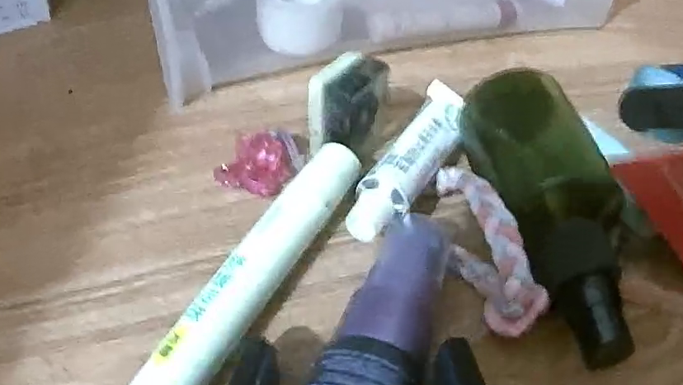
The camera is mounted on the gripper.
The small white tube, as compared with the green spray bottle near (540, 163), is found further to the left in the image.
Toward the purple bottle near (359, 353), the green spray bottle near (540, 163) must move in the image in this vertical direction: down.
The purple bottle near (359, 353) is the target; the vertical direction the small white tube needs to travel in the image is down.
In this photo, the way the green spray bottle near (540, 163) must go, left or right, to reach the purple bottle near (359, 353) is left.
